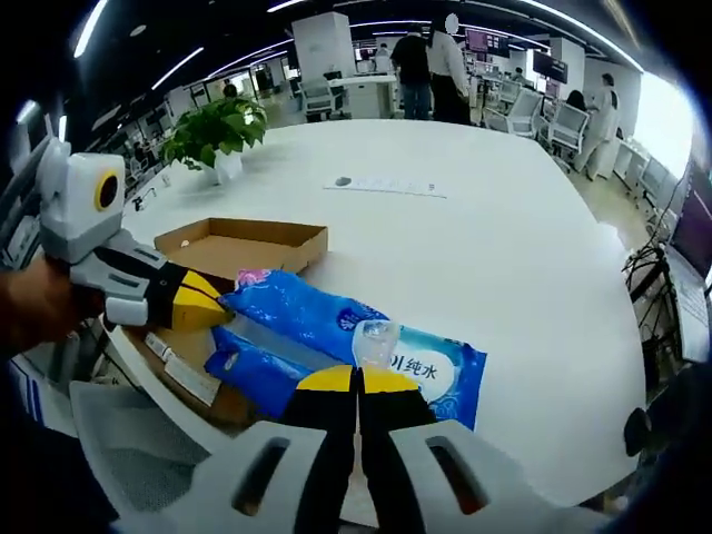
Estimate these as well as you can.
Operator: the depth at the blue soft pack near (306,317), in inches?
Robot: 5.3 inches from the camera.
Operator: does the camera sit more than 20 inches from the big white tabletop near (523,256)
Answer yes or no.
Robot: no
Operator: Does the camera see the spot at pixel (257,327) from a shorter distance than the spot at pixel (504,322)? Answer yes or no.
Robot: yes
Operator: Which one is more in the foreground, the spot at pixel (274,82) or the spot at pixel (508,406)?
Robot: The spot at pixel (508,406), I think.
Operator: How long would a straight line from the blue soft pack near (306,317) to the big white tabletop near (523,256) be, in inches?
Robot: About 15.0 inches apart.
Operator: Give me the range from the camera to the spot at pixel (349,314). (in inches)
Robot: Estimated at 5.4 inches.
